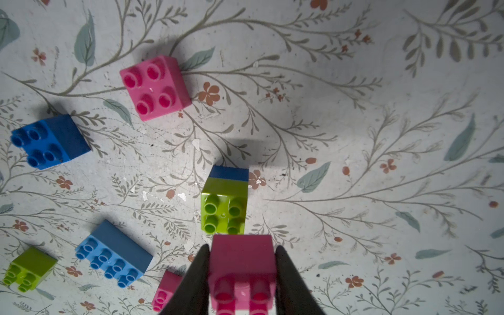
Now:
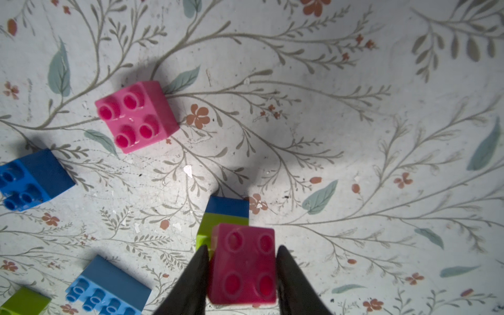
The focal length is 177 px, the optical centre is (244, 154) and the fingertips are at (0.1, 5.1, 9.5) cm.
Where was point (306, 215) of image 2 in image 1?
[300, 192]
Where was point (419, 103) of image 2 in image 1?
[406, 96]
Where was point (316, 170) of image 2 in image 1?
[312, 151]
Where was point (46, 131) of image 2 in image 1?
[68, 98]
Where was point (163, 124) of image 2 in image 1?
[179, 97]
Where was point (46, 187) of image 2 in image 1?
[66, 149]
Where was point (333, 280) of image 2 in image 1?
[320, 256]
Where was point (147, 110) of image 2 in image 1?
[167, 82]
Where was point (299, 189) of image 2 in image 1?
[295, 168]
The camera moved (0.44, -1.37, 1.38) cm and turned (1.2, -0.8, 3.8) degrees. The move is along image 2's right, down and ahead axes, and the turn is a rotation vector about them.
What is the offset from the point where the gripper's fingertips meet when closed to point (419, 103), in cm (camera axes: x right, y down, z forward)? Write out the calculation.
Same point in image 1: (406, 96)
Lens distortion: small
With the camera's turn undone = (406, 96) rotated by (-1.2, 0.8, -3.8) degrees = (405, 89)
Disparity in x = 405 − 419 = -14 px
Pixels from centre = 405 − 244 = 161 px
Depth = (focal length × move right − pixels from centre × move ahead) ÷ disparity = (177 × 0.44 − 161 × 1.38) ÷ (-14) = (77.88 − 222.18) ÷ (-14) = -144.3 ÷ (-14) = 10.3 cm
Right of the camera ≈ 10.2 cm
Down from the camera ≈ -2.8 cm
Offset = (right, down, depth) − fingertips = (10.2, -2.8, 10.3) − (0.1, 5.1, 9.5) = (10.1, -7.9, 0.8) cm
Would the fingertips close on that exact spot? no
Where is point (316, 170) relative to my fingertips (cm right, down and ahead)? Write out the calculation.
Same point in image 1: (312, 151)
Lens distortion: small, but non-square pixels can throw off triangulation
Estimated depth ≈ 12.9 cm
Right of the camera = (x − centre x) × depth ÷ focal length = (316 − 244) × 12.9 ÷ 177 = 5.2 cm
Down from the camera = (y − centre y) × depth ÷ focal length = (170 − 154) × 12.9 ÷ 177 = 1.2 cm
Offset = (right, down, depth) − fingertips = (5.2, 1.2, 12.9) − (0.1, 5.1, 9.5) = (5.1, -3.9, 3.4) cm
Would the fingertips close on that exact spot? no
